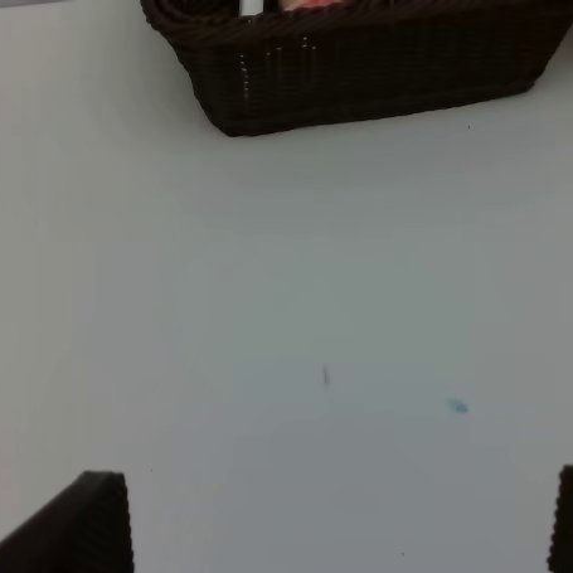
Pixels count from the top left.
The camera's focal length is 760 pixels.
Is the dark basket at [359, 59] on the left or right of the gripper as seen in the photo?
right
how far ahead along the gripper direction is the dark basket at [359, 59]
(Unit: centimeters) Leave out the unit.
40.8
